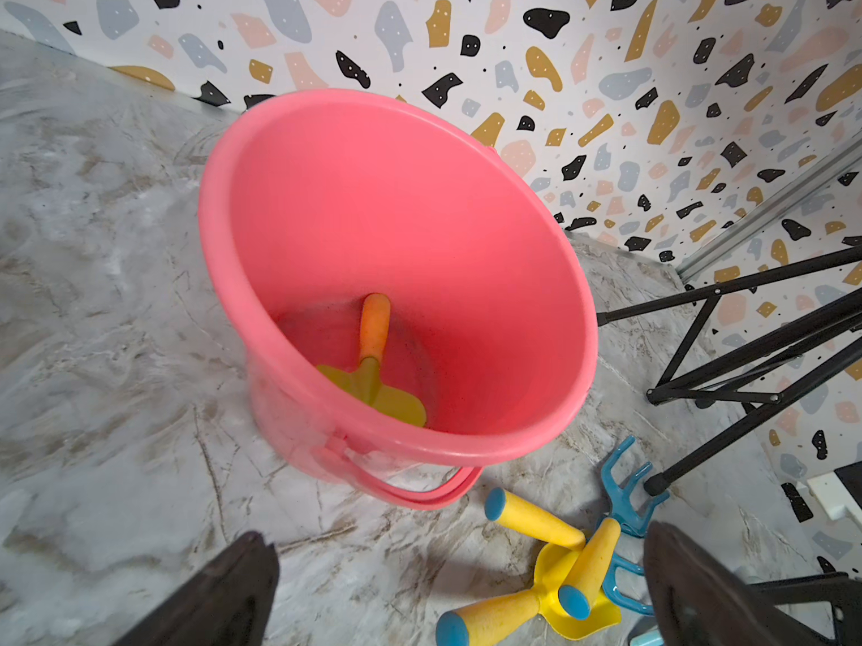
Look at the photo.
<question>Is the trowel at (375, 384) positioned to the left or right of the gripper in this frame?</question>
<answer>Left</answer>
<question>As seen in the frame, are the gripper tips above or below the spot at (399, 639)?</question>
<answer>Above</answer>
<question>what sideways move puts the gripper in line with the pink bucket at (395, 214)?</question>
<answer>5.0cm to the left</answer>
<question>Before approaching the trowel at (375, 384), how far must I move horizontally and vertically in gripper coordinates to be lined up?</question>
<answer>5.7cm to the left, 5.6cm down</answer>
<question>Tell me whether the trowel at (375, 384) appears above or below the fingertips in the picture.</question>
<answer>Above</answer>
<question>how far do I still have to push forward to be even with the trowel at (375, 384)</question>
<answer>15.0cm</answer>
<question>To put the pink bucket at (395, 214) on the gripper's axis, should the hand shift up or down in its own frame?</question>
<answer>Up</answer>
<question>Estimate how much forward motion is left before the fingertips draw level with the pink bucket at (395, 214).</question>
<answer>23.2cm</answer>
